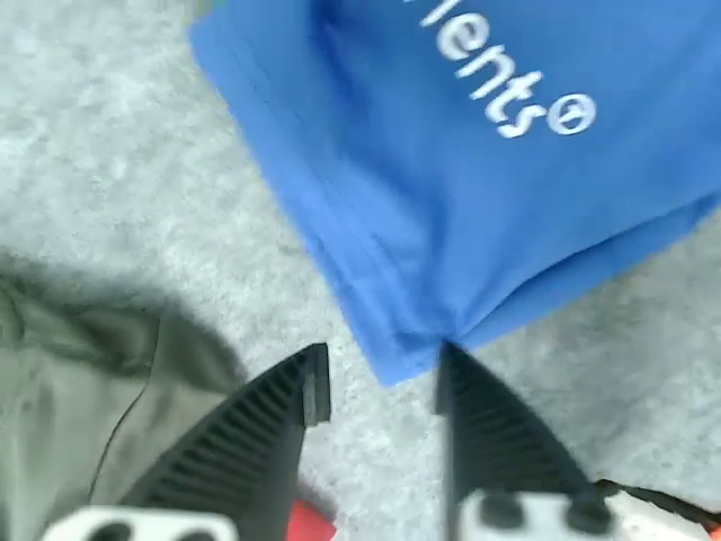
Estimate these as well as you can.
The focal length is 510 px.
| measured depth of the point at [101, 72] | 7.1 inches |
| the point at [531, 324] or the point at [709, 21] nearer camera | The point at [709, 21] |
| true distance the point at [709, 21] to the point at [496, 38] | 2.8 inches |
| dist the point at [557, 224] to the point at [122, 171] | 6.4 inches |
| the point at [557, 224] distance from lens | 7.3 inches |
